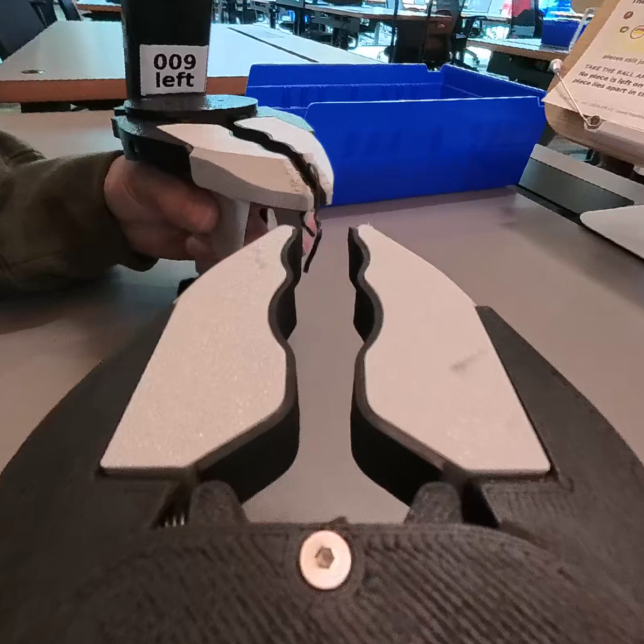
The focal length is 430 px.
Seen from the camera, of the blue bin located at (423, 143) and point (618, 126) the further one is the blue bin located at (423, 143).
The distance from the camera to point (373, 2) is 3.916 metres.
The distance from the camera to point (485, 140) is 0.420 metres.
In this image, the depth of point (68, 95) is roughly 0.630 metres.
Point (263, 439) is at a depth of 0.072 metres.
